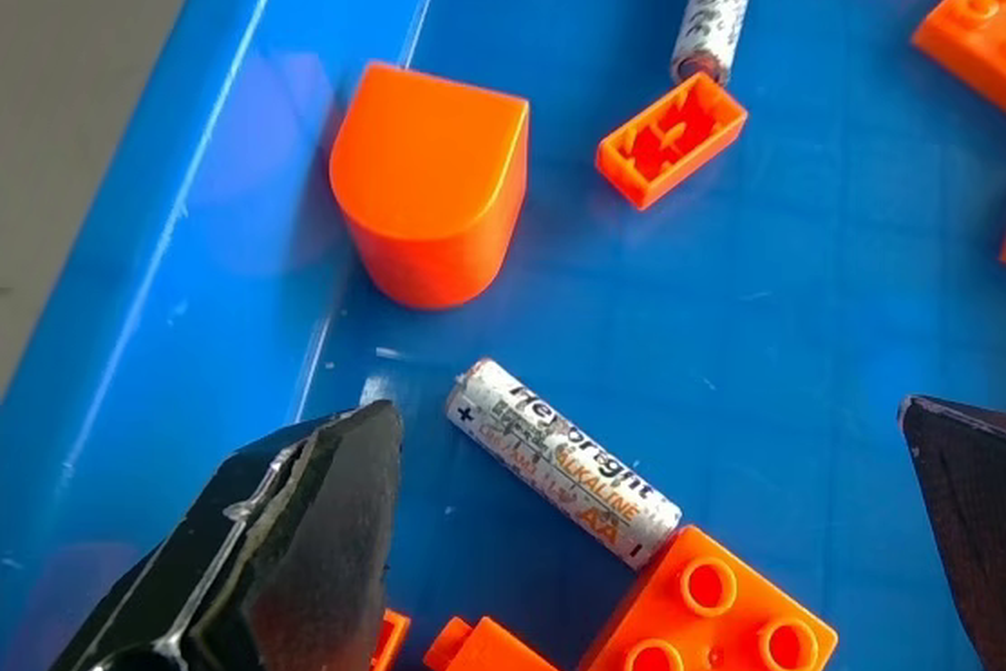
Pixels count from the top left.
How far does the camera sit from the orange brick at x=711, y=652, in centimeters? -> 11.1 cm.
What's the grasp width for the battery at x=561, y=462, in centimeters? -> 1.3 cm.
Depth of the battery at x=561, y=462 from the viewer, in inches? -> 4.9 in.
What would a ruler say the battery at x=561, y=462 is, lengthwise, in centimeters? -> 4.6 cm.
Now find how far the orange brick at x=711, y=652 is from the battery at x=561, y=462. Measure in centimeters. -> 3.9 cm.
